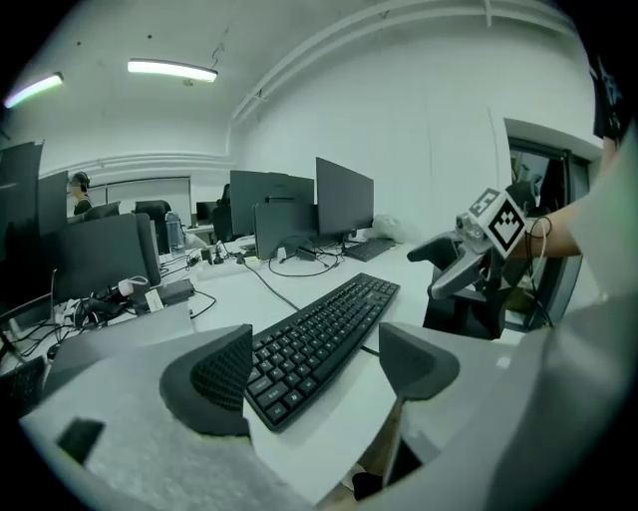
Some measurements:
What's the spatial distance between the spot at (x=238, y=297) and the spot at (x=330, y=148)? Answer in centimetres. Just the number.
170.9
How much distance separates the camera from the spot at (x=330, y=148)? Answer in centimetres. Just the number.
146.0
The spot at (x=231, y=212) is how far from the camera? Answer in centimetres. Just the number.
67.9
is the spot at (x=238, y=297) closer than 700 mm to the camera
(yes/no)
Yes
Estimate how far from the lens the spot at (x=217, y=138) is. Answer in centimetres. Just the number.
207.1
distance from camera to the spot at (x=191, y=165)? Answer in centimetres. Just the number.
201.3
